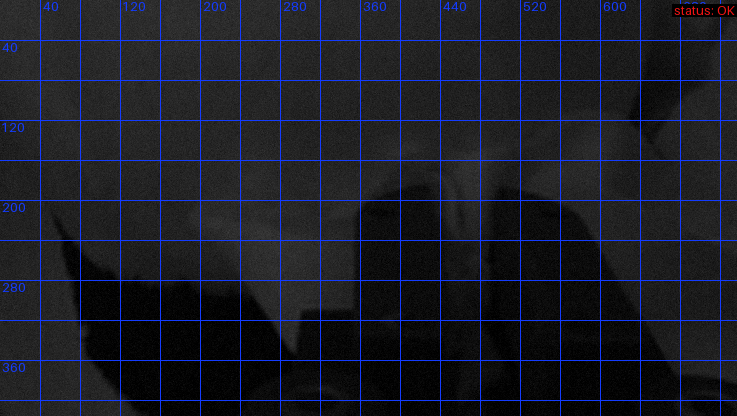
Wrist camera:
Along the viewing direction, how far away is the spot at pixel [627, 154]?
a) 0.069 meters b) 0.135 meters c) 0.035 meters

b) 0.135 meters

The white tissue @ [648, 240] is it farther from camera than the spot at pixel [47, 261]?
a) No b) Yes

a) No

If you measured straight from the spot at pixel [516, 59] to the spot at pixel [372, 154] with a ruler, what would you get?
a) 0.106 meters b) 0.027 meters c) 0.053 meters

b) 0.027 meters

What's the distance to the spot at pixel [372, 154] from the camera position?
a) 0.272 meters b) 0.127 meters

b) 0.127 meters

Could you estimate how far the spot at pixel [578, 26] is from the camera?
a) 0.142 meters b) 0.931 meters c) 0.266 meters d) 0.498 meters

a) 0.142 meters

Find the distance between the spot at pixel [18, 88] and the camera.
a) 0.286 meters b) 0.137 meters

b) 0.137 meters

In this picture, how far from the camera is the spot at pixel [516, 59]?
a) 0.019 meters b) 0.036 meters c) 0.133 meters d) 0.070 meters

c) 0.133 meters

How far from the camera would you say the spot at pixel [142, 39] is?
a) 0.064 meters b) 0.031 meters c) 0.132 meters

c) 0.132 meters

